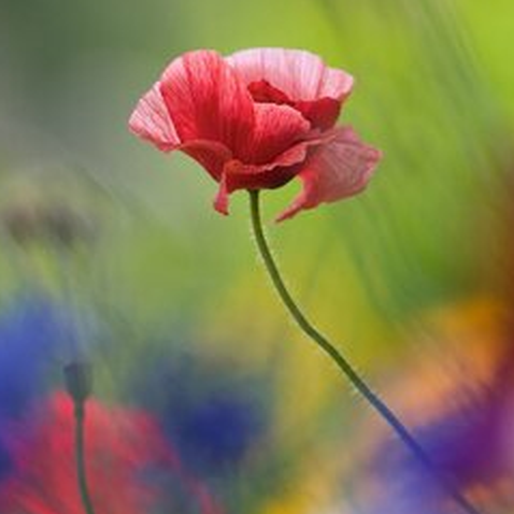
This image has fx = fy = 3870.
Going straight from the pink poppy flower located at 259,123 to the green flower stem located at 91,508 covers 0.089 m.
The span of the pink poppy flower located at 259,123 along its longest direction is 0.051 m.
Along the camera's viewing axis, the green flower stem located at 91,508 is 0.801 m out.
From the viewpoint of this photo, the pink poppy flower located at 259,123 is 0.817 m away.
